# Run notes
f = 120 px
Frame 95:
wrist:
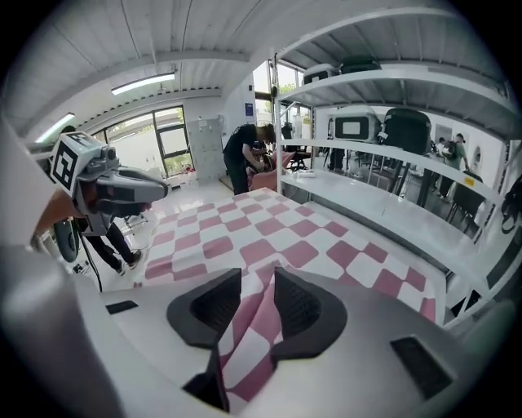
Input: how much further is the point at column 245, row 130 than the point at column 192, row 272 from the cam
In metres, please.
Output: Something like 1.144 m.
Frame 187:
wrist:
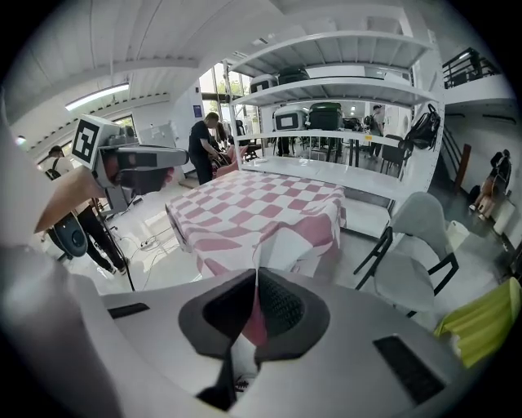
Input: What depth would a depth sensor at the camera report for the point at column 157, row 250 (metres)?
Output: Around 1.284 m.
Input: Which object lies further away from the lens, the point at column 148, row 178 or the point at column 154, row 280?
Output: The point at column 154, row 280 is the farther one.
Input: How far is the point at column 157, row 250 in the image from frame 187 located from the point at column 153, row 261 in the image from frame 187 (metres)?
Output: roughly 0.159 m
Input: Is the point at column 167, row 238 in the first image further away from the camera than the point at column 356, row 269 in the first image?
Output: Yes
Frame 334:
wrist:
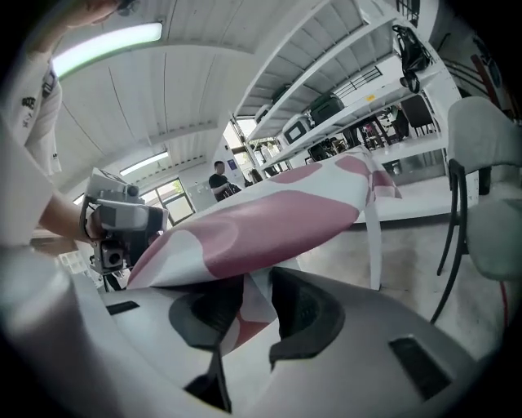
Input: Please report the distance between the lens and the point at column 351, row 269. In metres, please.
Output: Around 0.684 m.
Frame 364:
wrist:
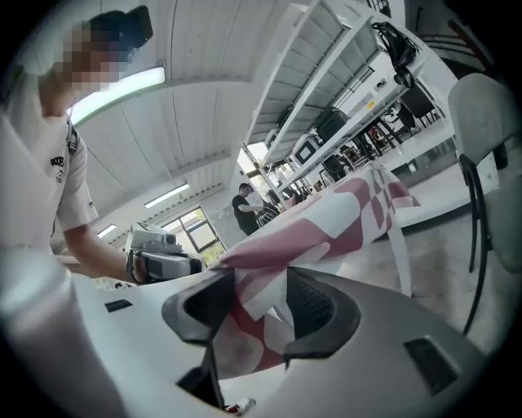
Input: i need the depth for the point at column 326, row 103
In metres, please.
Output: Roughly 1.027 m from the viewpoint.
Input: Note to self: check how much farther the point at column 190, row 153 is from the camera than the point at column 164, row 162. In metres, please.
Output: Around 0.474 m, I think.
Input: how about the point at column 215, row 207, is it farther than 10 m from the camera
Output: No
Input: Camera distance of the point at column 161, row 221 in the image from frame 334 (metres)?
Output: Roughly 0.104 m.
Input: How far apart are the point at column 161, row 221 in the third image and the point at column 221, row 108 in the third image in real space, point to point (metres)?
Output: The distance is about 3.299 m.
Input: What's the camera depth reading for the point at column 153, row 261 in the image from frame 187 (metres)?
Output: Estimated at 1.149 m.
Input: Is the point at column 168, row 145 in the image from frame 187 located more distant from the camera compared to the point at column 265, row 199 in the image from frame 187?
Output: Yes
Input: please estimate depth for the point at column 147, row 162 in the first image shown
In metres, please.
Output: The depth is 2.920 m.
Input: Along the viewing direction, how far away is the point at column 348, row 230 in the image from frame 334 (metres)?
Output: 1.088 m.
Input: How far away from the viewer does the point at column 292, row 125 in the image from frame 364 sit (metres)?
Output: Around 1.124 m.
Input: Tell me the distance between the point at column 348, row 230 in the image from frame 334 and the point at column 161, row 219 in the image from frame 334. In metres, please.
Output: Best guess: 1.437 m.
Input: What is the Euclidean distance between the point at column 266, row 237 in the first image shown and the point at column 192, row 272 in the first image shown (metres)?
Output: 0.219 m
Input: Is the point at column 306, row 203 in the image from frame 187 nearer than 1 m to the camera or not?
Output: Yes
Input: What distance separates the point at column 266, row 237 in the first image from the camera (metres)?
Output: Its depth is about 0.359 m.
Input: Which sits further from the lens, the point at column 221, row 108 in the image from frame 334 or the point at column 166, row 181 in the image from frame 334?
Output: I think the point at column 166, row 181 in the image from frame 334.
